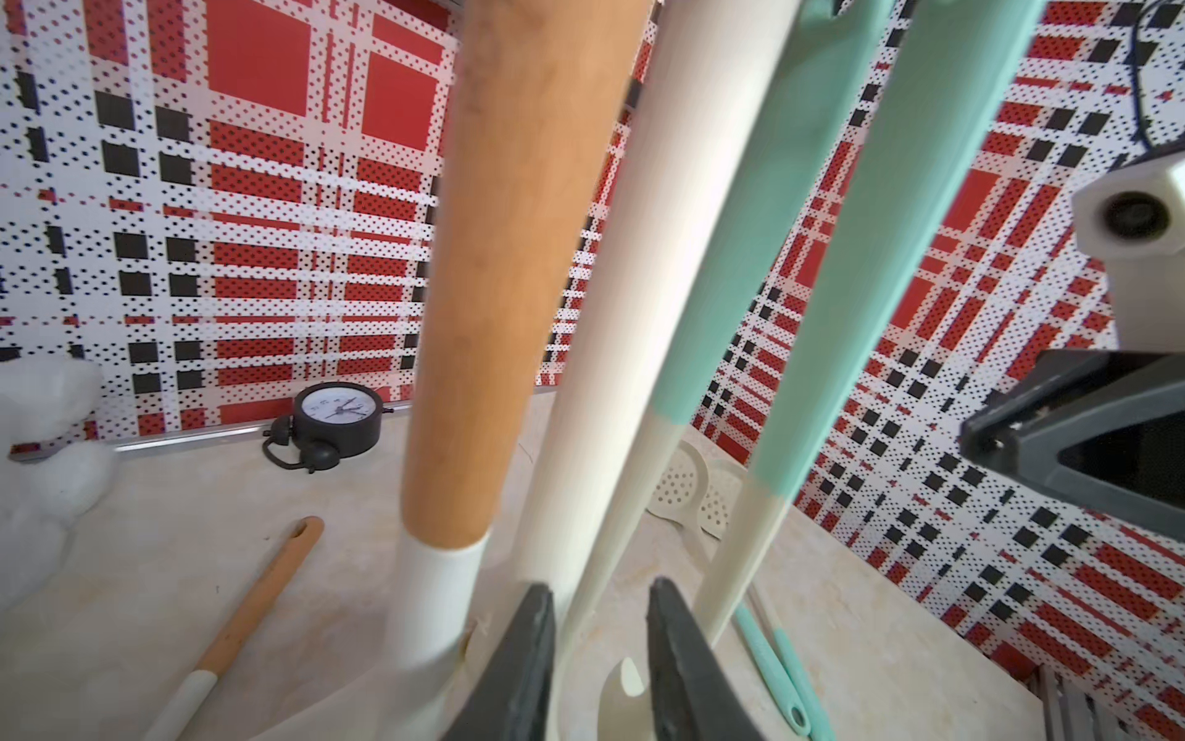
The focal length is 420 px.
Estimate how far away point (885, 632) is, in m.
0.506
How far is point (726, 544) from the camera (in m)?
0.109
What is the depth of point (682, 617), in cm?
8.0
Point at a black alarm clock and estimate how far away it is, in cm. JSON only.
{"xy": [331, 428], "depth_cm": 43.9}
